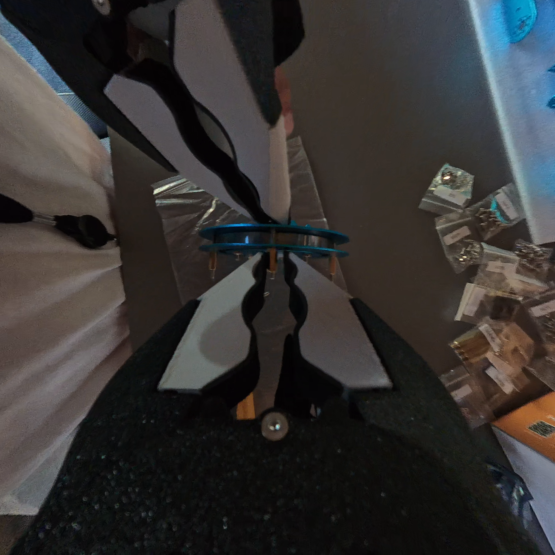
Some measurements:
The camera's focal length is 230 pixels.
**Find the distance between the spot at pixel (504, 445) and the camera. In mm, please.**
I'd say 229 millimetres.

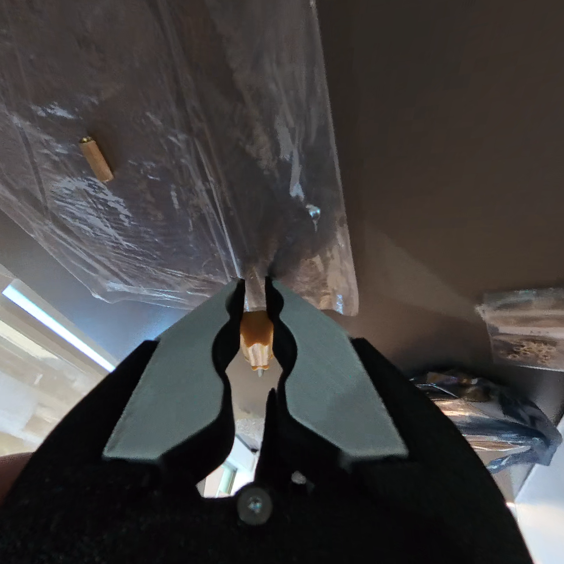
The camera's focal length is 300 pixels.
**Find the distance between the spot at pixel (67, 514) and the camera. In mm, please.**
I'd say 47 millimetres.

